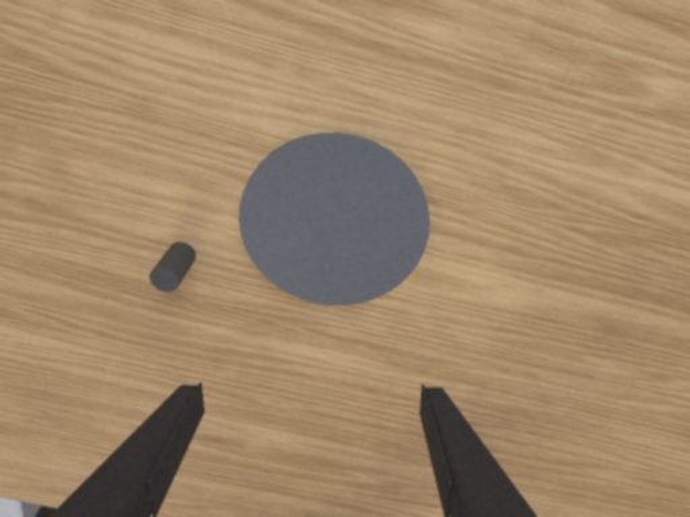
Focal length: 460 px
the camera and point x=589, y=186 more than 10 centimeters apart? yes
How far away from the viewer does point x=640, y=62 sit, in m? 0.21 meters
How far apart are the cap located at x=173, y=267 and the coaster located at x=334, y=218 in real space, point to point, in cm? 9 centimeters
